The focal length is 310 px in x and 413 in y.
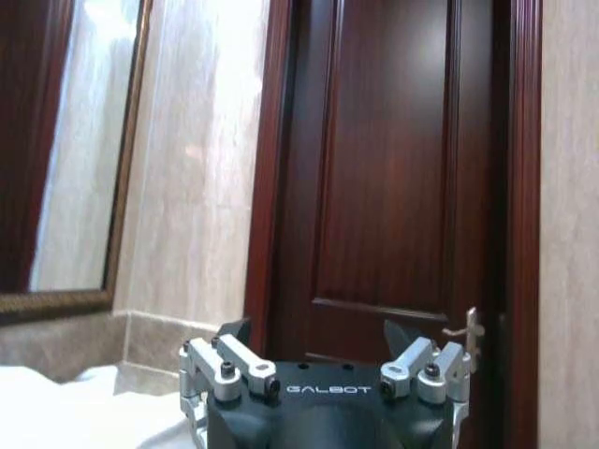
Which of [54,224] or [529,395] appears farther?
[54,224]

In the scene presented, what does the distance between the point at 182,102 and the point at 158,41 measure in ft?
0.637

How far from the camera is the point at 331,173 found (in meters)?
1.040

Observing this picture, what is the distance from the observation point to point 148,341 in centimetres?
95.4

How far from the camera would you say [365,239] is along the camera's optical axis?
1.002 metres

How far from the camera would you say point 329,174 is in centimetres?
104.0

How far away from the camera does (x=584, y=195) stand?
0.822 metres

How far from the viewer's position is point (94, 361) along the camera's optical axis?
0.851 metres

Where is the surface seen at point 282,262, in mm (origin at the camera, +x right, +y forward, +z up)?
(-70, 1032, -89)

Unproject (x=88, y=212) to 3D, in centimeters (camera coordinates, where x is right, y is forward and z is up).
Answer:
(-75.1, 105.8, 3.8)

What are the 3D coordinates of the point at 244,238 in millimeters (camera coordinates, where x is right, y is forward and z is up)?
(-184, 963, -27)

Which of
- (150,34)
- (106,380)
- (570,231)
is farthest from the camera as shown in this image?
(150,34)

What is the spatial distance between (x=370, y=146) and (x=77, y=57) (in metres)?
1.103

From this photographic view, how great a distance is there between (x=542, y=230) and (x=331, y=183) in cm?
61.1

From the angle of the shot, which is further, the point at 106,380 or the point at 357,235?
the point at 357,235

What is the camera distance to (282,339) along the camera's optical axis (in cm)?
100.7

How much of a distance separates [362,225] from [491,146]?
44.3cm

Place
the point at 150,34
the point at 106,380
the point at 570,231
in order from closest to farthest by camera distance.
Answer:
1. the point at 106,380
2. the point at 570,231
3. the point at 150,34

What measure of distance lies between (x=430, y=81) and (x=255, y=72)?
58.3 centimetres

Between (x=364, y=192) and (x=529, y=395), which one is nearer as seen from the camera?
(x=529, y=395)

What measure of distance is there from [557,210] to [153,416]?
1.079 metres

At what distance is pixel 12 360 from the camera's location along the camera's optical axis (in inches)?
25.48

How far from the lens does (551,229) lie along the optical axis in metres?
0.828
